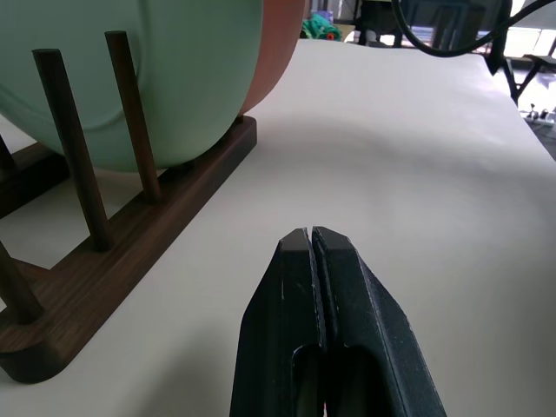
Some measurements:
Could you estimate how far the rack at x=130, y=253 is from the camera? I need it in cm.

about 15.3 cm

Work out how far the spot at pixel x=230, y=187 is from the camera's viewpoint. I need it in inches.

about 9.0 in

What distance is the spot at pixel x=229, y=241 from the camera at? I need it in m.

about 0.185 m

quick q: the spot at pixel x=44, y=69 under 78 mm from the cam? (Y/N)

N

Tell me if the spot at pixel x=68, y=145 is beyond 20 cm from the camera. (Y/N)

N

